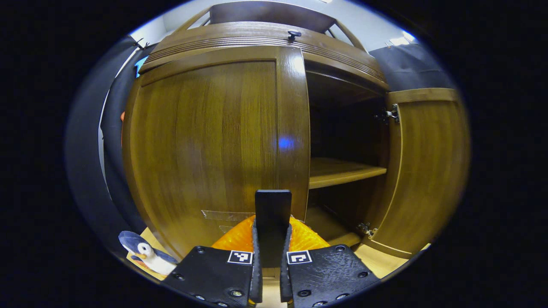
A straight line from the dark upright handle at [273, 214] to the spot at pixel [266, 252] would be 4 centimetres long.
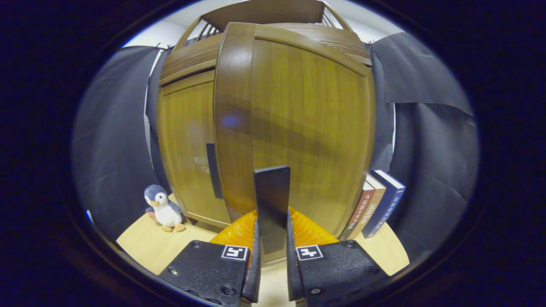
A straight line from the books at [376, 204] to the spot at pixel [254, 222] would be 39 centimetres long.
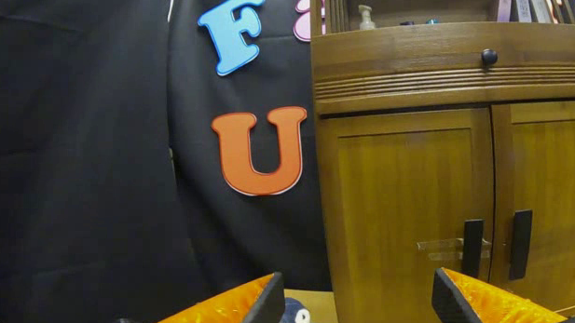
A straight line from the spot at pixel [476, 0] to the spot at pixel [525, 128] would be 55 centimetres long.
